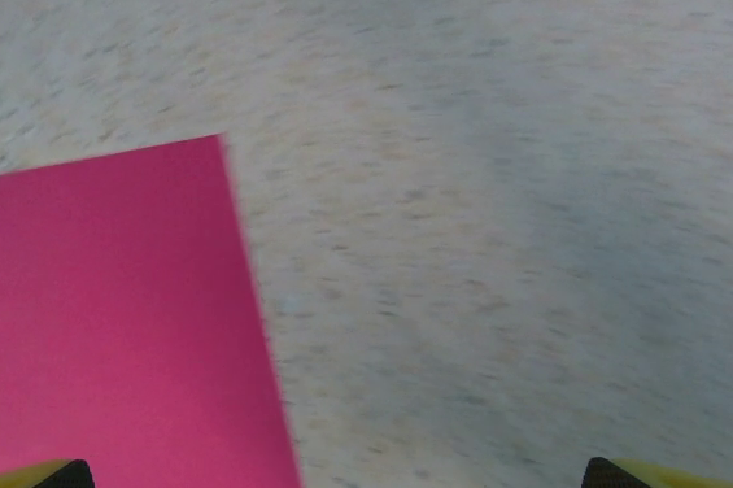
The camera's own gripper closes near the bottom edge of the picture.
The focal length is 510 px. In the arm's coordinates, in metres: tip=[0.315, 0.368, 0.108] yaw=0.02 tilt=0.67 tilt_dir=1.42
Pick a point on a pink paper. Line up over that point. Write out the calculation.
Pink paper: at (87, 323)
Where the gripper would land: (302, 440)
Error right in the picture: about -0.080 m
Error up in the picture: about 0.044 m
Picture right, in the arm's axes = (cos(yaw), sin(yaw)) = (cos(0.02), sin(0.02)) = (1.000, 0.020)
Picture up, in the arm's axes = (-sin(yaw), cos(yaw)) = (-0.020, 1.000)
Move = error right * picture right + error up * picture up = -0.080 * (1.000, 0.020) + 0.044 * (-0.020, 1.000) = (-0.081, 0.042) m
Goal = tip + move = (0.315, 0.368) + (-0.081, 0.042) = (0.234, 0.410) m
Distance to move = sqrt((-0.081)^2 + 0.042^2) = 0.091 m
Lined up to begin with (within 0.02 m)? 0.091 >= 0.02, so no
